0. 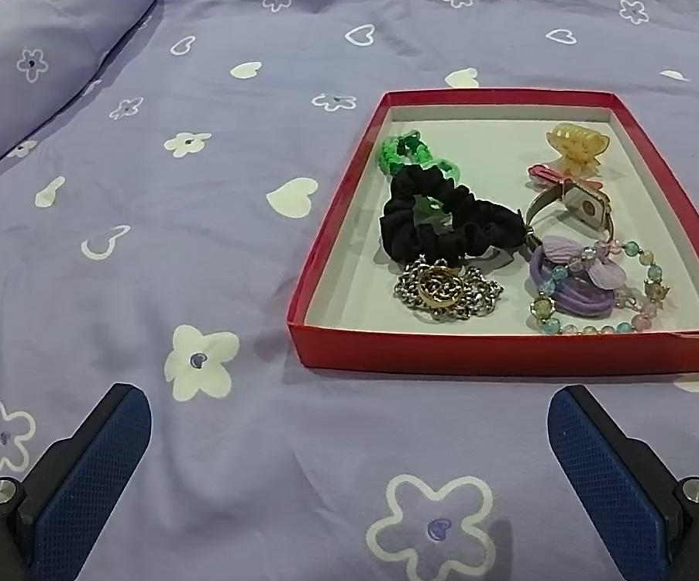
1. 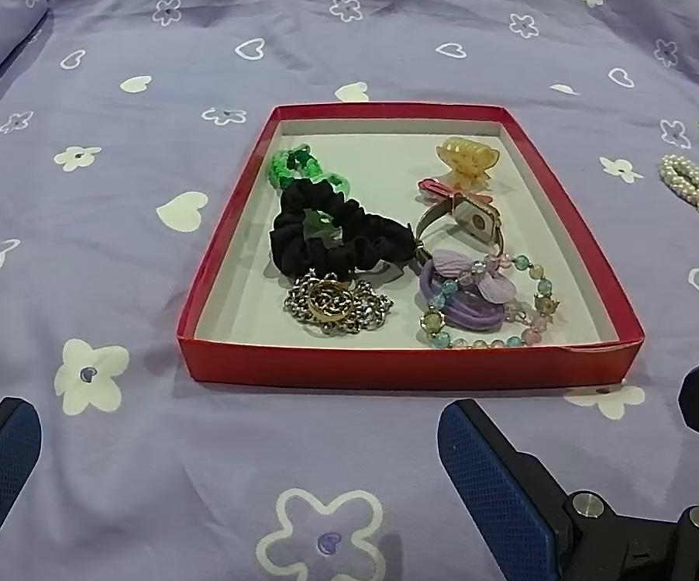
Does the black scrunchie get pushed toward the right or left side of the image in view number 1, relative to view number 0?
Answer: Left
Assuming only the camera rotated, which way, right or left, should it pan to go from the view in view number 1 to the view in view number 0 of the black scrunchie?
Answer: Left
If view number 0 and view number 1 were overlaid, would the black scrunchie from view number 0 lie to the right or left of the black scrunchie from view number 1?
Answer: Right
